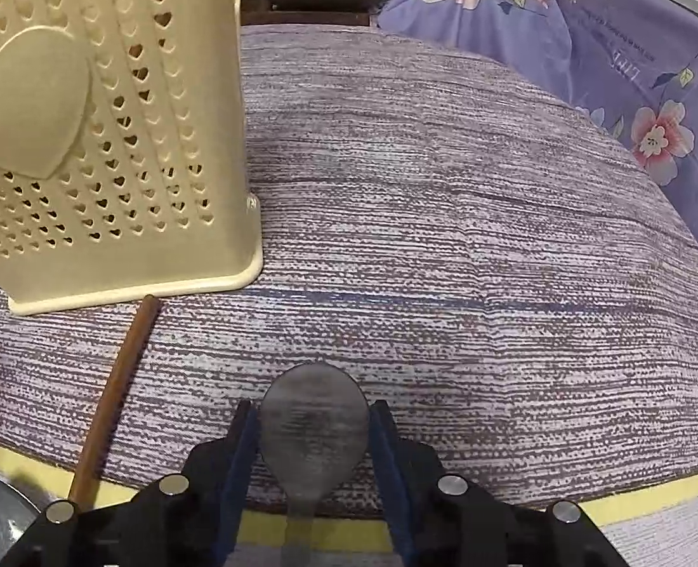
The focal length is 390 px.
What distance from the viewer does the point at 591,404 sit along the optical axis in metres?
0.132

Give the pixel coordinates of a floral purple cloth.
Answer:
(693,126)

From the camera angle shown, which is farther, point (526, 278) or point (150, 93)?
point (526, 278)

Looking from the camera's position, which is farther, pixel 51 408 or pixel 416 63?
pixel 416 63

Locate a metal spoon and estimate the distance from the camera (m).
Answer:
(315, 430), 0.115 m

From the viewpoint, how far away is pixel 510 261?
179 millimetres

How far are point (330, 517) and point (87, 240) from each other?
0.129 metres

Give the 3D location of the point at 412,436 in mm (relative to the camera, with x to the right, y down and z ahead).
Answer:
(22, 51, 124)

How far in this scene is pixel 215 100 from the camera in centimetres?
9.6

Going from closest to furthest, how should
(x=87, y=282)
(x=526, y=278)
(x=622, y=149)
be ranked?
(x=87, y=282) < (x=526, y=278) < (x=622, y=149)

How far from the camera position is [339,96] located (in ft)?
0.916

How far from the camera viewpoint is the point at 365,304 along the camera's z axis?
0.157m

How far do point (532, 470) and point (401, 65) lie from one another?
357 mm

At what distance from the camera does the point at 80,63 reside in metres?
0.071

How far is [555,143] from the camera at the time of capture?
0.266m

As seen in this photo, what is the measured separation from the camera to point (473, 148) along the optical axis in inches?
9.60

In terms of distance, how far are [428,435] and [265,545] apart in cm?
6.5

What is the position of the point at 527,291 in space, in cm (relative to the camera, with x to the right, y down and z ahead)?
(8.2, 0.3, 16.6)

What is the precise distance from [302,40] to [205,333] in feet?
1.256
